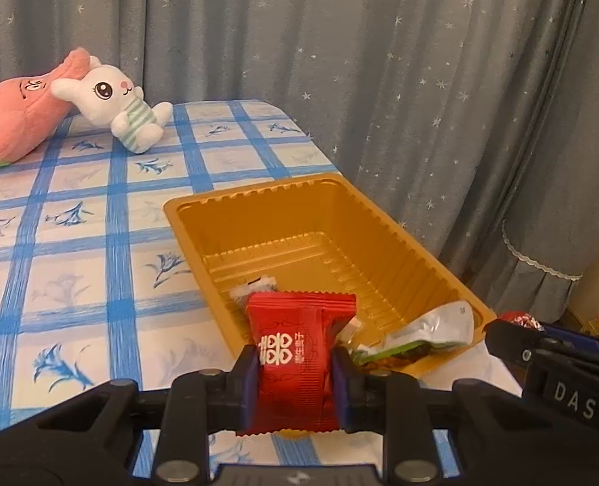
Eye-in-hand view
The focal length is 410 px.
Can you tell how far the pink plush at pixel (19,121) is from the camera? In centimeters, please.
Approximately 47.2 centimetres.
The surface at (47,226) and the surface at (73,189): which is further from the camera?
The surface at (73,189).
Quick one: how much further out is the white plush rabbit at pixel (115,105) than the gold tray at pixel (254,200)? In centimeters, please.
Approximately 9.0 centimetres.
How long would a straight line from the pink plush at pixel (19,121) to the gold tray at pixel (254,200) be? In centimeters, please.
Approximately 38.4 centimetres.
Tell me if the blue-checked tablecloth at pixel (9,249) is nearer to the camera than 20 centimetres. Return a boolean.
False
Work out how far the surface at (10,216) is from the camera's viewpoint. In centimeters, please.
Approximately 42.3 centimetres.
